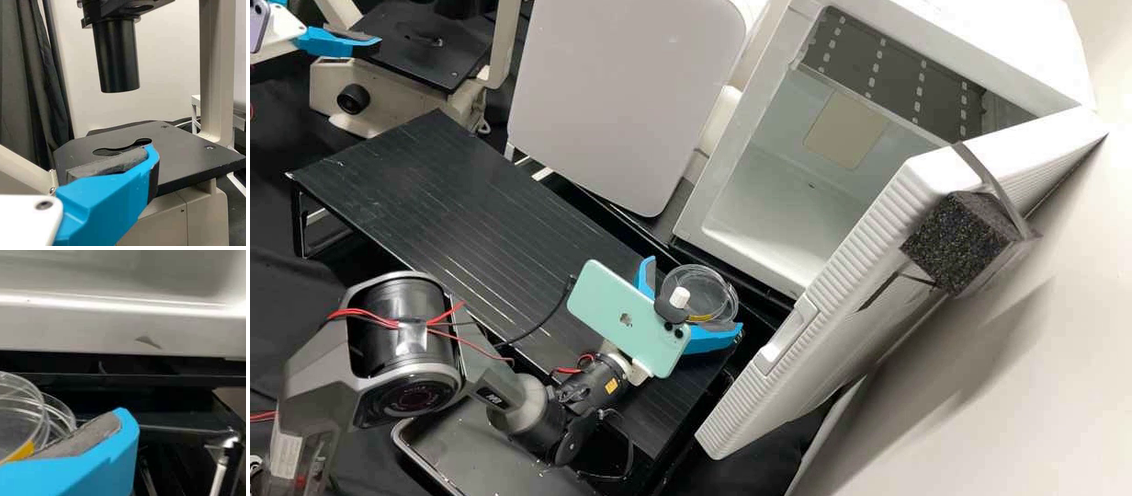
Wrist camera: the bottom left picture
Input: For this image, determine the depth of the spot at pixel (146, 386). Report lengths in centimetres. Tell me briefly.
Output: Measured from the camera, the spot at pixel (146, 386) is 29.0 centimetres away.
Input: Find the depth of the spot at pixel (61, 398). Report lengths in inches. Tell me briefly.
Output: The spot at pixel (61, 398) lies at roughly 11.3 inches from the camera.
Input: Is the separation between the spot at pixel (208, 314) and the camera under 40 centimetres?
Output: Yes
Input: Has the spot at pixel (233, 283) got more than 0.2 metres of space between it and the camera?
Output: Yes
